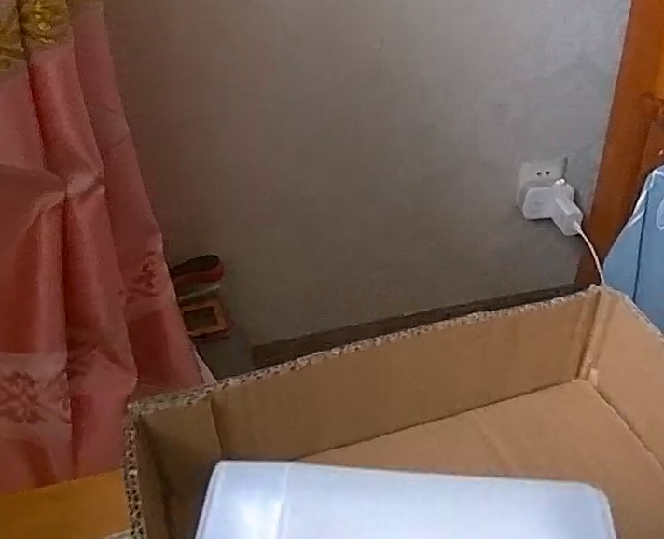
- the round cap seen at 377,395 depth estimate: can't see any round cap
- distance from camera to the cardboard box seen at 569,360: 364 millimeters
